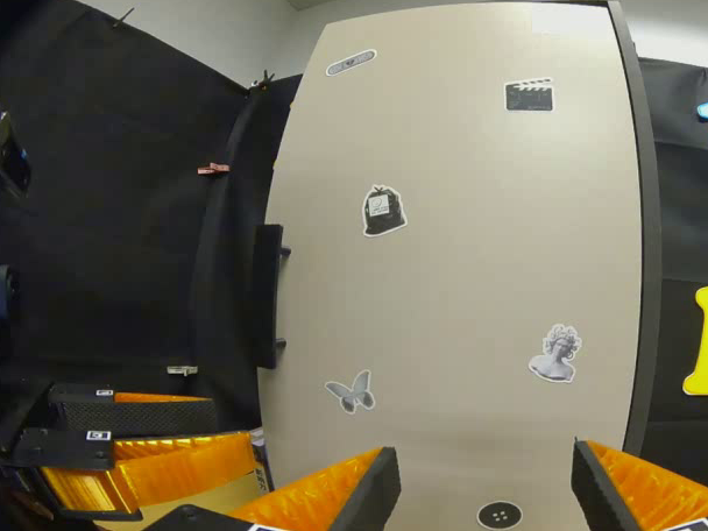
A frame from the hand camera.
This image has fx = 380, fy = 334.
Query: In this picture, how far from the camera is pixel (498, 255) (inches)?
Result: 11.1 in
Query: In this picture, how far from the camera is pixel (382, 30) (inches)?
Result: 15.3 in
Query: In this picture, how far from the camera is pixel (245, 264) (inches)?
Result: 43.0 in
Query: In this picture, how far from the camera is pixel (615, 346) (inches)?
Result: 9.0 in
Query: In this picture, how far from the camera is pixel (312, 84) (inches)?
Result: 16.8 in
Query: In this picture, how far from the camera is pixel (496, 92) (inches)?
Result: 11.9 in
